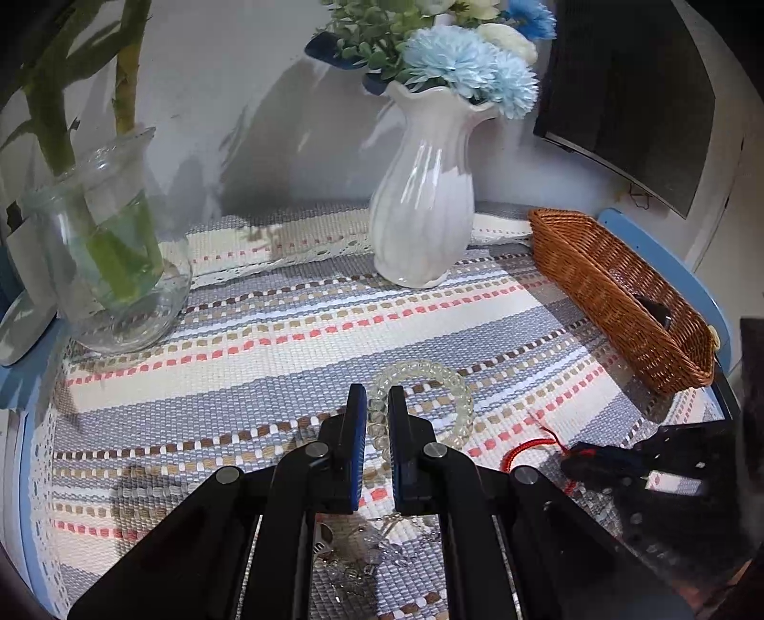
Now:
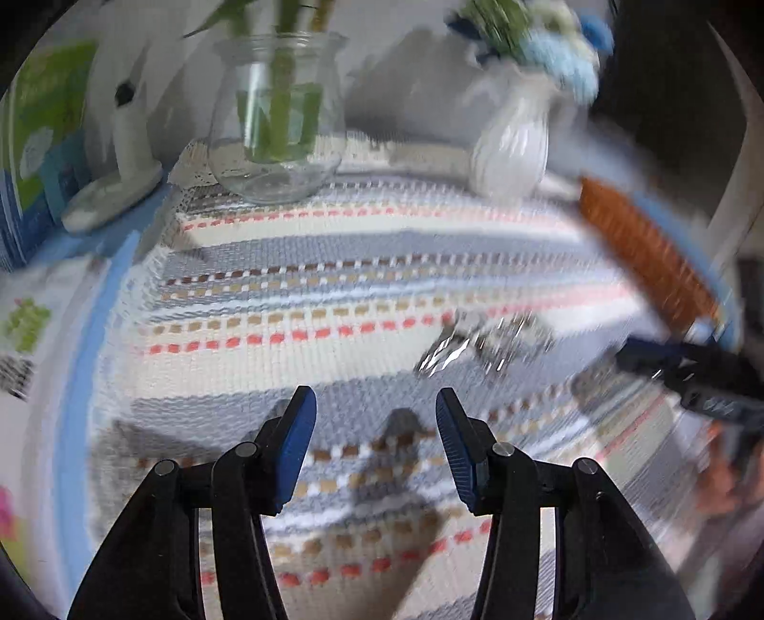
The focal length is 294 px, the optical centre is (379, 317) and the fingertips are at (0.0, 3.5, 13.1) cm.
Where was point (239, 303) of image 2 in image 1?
[103, 492]
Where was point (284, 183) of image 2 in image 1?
[148, 315]
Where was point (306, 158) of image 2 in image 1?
[158, 284]
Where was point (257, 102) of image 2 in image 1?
[76, 250]
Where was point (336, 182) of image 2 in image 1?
[201, 303]
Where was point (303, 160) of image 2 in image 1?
[153, 289]
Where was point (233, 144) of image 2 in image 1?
[81, 289]
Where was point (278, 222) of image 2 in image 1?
[135, 379]
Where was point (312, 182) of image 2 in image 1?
[174, 309]
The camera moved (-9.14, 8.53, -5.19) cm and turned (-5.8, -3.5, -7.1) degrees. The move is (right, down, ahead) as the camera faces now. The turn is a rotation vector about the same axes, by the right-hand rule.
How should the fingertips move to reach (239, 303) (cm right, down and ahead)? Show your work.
Match in image 1: (103, 492)
Lens distortion: too large to triangulate
Estimated depth ≈ 16.5 cm
Right of the camera ≈ -8.6 cm
Down from the camera ≈ -0.9 cm
Offset = (right, down, depth) − fingertips = (-8.6, -0.9, 16.5) − (0.0, 3.5, 13.1) = (-8.6, -4.4, 3.4) cm
Would the fingertips close on that exact spot? no
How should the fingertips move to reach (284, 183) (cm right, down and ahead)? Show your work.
Match in image 1: (148, 315)
Lens distortion: too large to triangulate
Estimated depth ≈ 23.1 cm
Right of the camera ≈ -8.5 cm
Down from the camera ≈ -11.9 cm
Offset = (right, down, depth) − fingertips = (-8.5, -11.9, 23.1) − (0.0, 3.5, 13.1) = (-8.5, -15.4, 10.0) cm
Would the fingertips close on that exact spot? no
